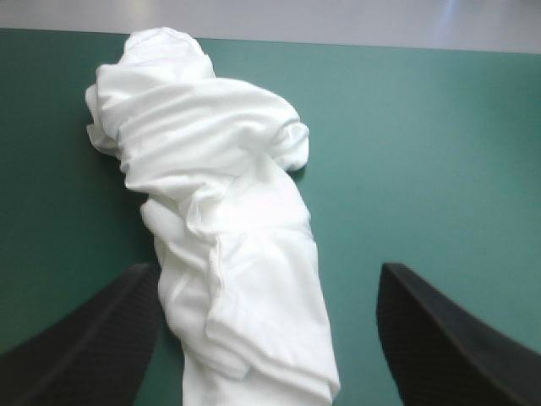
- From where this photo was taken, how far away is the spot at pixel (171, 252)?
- ~0.290 meters.
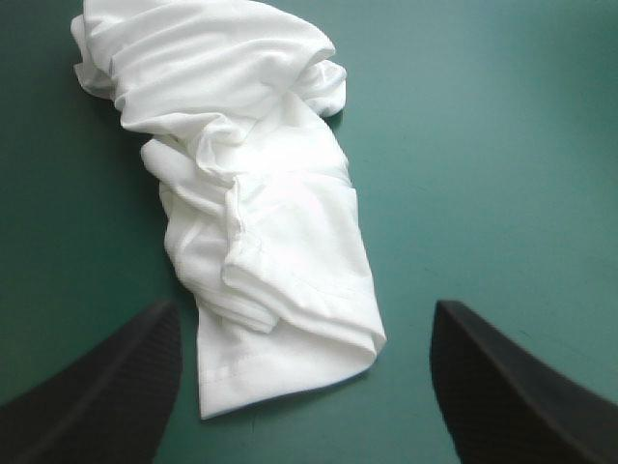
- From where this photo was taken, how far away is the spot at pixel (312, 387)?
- ~0.215 meters.
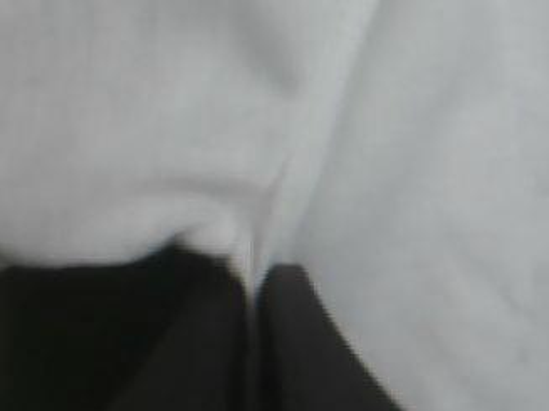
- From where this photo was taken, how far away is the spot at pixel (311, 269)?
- ~0.132 meters.
